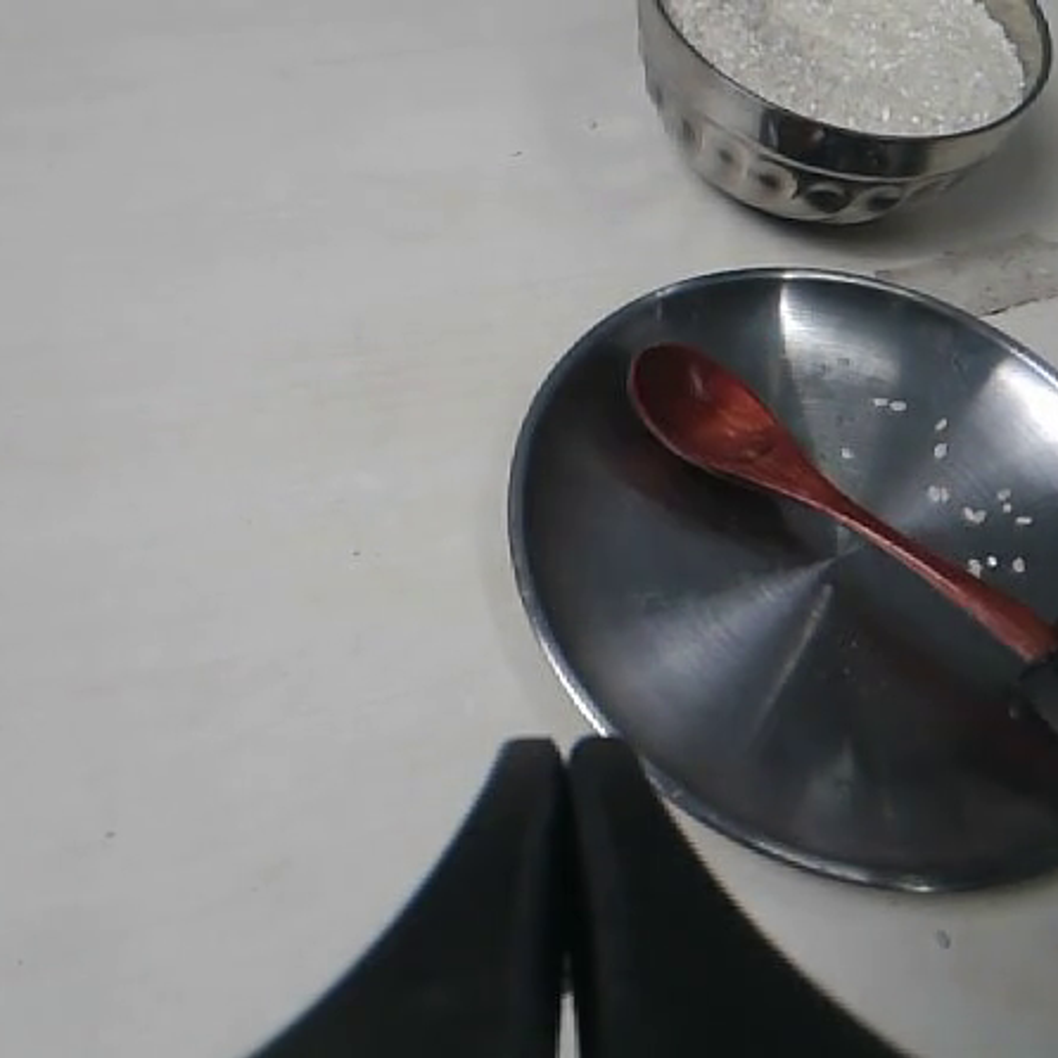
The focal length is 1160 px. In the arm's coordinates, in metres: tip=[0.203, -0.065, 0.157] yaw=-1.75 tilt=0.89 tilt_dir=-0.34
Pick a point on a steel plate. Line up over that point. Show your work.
Steel plate: at (672, 641)
Spot straight below the gripper: (412, 1025)
Gap right in the image ≈ 0.066 m
Gap up in the image ≈ 0.099 m
Image right, in the arm's axes = (cos(yaw), sin(yaw)) = (cos(-1.75), sin(-1.75)) = (-0.178, -0.984)
Image up, in the arm's axes = (-sin(yaw), cos(yaw)) = (0.984, -0.178)
Move = gap right × image right + gap up × image up = 0.066 × (-0.178, -0.984) + 0.099 × (0.984, -0.178) = (0.086, -0.083) m
New position = tip + move = (0.203, -0.065) + (0.086, -0.083) = (0.289, -0.148) m
Length of the move = √(0.086² + (-0.083)²) = 0.120 m
Lined up before the move (within 0.02 m)? 0.120 ≥ 0.02, so no
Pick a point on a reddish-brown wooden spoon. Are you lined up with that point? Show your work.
Reddish-brown wooden spoon: at (817, 487)
Spot straight below the gripper: (412, 1025)
Gap right in the image ≈ 0.114 m
Gap up in the image ≈ 0.152 m
Image right, in the arm's axes = (cos(yaw), sin(yaw)) = (cos(-1.75), sin(-1.75)) = (-0.178, -0.984)
Image up, in the arm's axes = (-sin(yaw), cos(yaw)) = (0.984, -0.178)
Move = gap right × image right + gap up × image up = 0.114 × (-0.178, -0.984) + 0.152 × (0.984, -0.178) = (0.129, -0.139) m
New position = tip + move = (0.203, -0.065) + (0.129, -0.139) = (0.332, -0.204) m
Length of the move = √(0.129² + (-0.139)²) = 0.190 m
Lined up (within 0.02 m)? 0.190 ≥ 0.02, so no
